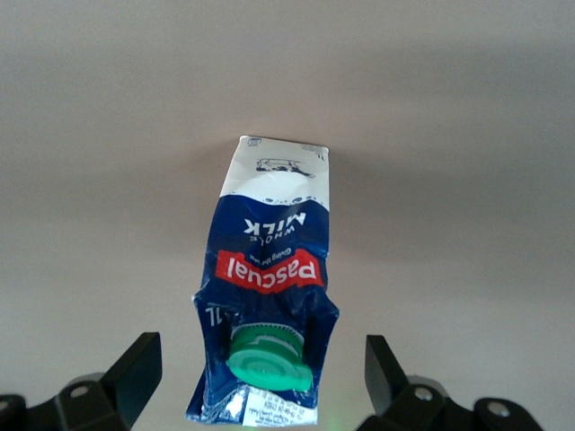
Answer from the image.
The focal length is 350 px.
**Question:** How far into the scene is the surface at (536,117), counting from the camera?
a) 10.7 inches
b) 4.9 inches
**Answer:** a)

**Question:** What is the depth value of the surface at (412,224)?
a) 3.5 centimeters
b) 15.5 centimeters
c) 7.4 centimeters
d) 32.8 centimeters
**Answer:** d)

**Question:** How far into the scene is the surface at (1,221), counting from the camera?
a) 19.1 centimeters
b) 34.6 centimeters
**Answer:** b)

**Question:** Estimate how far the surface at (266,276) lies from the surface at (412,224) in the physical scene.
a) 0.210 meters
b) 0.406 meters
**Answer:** a)

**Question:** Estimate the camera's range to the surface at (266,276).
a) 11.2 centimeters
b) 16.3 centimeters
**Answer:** b)

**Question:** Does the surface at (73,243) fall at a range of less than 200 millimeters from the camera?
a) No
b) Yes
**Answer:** a)

